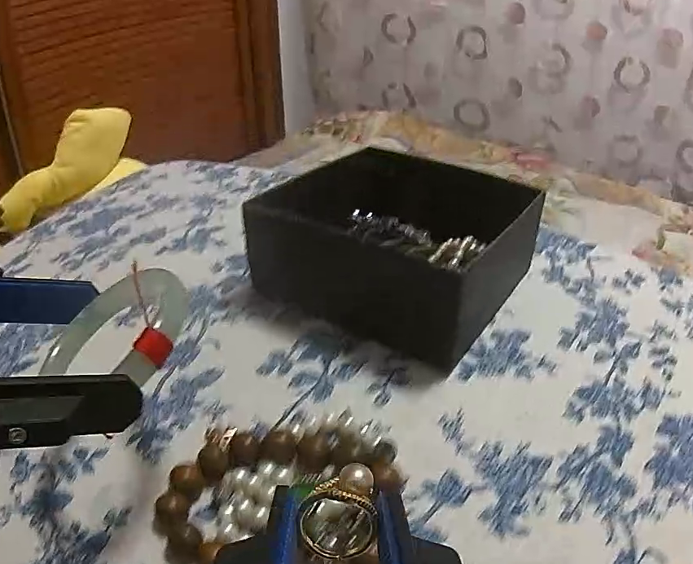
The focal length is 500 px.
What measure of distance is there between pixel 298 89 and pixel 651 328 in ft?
7.663

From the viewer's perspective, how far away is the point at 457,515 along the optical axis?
16.8 cm

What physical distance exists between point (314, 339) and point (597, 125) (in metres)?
1.995

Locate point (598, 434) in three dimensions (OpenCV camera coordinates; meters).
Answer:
(0.115, 0.064, 0.200)

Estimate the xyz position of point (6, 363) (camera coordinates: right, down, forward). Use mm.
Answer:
(-203, 39, 247)

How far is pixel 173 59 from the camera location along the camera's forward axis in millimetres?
1075

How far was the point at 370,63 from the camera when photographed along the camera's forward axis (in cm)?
214.6

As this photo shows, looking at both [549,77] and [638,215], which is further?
[549,77]

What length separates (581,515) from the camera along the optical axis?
165 mm

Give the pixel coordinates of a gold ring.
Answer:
(336, 524)

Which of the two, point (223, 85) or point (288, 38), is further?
point (288, 38)

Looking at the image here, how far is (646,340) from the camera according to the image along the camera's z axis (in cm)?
25.7

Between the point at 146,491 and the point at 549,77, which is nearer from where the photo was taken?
the point at 146,491

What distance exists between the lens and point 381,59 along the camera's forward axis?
6.922ft

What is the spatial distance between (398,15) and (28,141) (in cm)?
168.4

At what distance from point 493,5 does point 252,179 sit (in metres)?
1.813

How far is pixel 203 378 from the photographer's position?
0.234 metres

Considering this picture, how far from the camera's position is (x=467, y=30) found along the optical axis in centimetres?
187.2
